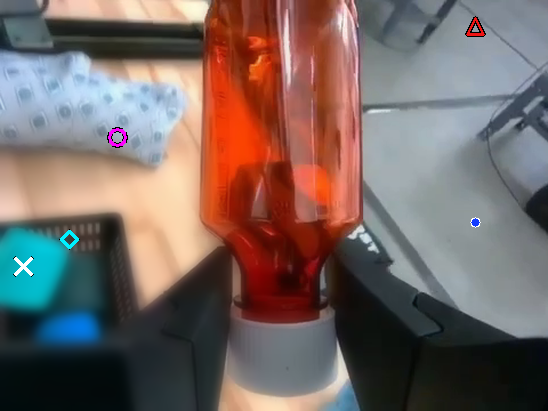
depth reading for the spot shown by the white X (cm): 26.1
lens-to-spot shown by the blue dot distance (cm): 223.2
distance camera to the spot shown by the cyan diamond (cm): 33.5
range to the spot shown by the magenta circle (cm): 40.8
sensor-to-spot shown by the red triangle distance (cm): 443.4
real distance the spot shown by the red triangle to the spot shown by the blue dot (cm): 331.7
